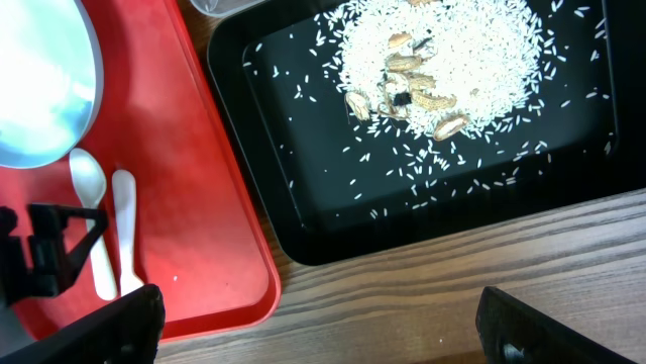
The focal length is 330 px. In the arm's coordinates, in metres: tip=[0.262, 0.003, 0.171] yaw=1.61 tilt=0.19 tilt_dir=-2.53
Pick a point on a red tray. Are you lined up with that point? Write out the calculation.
Red tray: pixel (155, 137)
Spot straight below the gripper: (344, 166)
Gap right in the picture ≈ -0.162 m
Gap up in the picture ≈ 0.020 m
Picture right, in the arm's axes = (cos(yaw), sin(yaw)) = (cos(1.61), sin(1.61)) = (-0.039, 0.999)
Picture up, in the arm's axes = (-sin(yaw), cos(yaw)) = (-0.999, -0.039)
Move = gap right * picture right + gap up * picture up = -0.162 * (-0.039, 0.999) + 0.020 * (-0.999, -0.039) = (-0.014, -0.163) m
Goal = tip + move = (0.262, 0.003) + (-0.014, -0.163) = (0.248, -0.160) m
Length of the move = sqrt((-0.014)^2 + (-0.163)^2) = 0.164 m
Lined up (within 0.02 m)? 0.164 >= 0.02, so no
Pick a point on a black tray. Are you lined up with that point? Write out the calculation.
Black tray: pixel (328, 232)
Spot straight below the gripper: (344, 166)
Gap right in the picture ≈ -0.013 m
Gap up in the picture ≈ -0.059 m
Picture right, in the arm's axes = (cos(yaw), sin(yaw)) = (cos(1.61), sin(1.61)) = (-0.039, 0.999)
Picture up, in the arm's axes = (-sin(yaw), cos(yaw)) = (-0.999, -0.039)
Move = gap right * picture right + gap up * picture up = -0.013 * (-0.039, 0.999) + (-0.059) * (-0.999, -0.039) = (0.059, -0.011) m
Goal = tip + move = (0.262, 0.003) + (0.059, -0.011) = (0.321, -0.008) m
Length of the move = sqrt(0.059^2 + (-0.011)^2) = 0.060 m
Lined up (within 0.02 m)? 0.060 >= 0.02, so no
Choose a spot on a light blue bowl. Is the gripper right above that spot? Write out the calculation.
Light blue bowl: pixel (50, 52)
Spot straight below the gripper: (344, 166)
Gap right in the picture ≈ -0.242 m
Gap up in the picture ≈ 0.090 m
Picture right, in the arm's axes = (cos(yaw), sin(yaw)) = (cos(1.61), sin(1.61)) = (-0.039, 0.999)
Picture up, in the arm's axes = (-sin(yaw), cos(yaw)) = (-0.999, -0.039)
Move = gap right * picture right + gap up * picture up = -0.242 * (-0.039, 0.999) + 0.090 * (-0.999, -0.039) = (-0.080, -0.245) m
Goal = tip + move = (0.262, 0.003) + (-0.080, -0.245) = (0.182, -0.242) m
Length of the move = sqrt((-0.080)^2 + (-0.245)^2) = 0.258 m
Lined up (within 0.02 m)? 0.258 >= 0.02, so no
